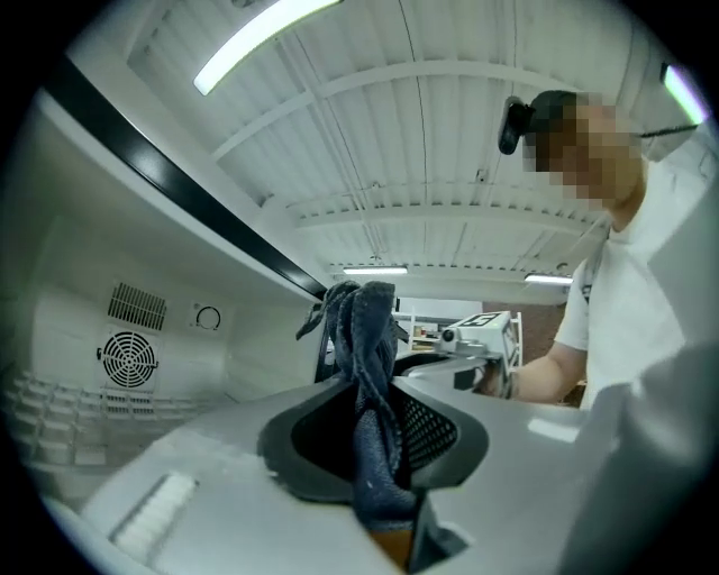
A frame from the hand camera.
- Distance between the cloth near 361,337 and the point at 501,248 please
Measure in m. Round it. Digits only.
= 3.2
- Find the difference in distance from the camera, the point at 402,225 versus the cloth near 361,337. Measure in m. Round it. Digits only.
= 2.2
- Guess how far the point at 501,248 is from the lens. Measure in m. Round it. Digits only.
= 2.3
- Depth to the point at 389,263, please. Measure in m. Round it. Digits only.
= 3.4
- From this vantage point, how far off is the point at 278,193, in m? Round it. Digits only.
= 2.0
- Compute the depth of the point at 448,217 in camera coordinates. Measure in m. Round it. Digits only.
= 1.8
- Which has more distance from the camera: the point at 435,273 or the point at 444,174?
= point at 435,273
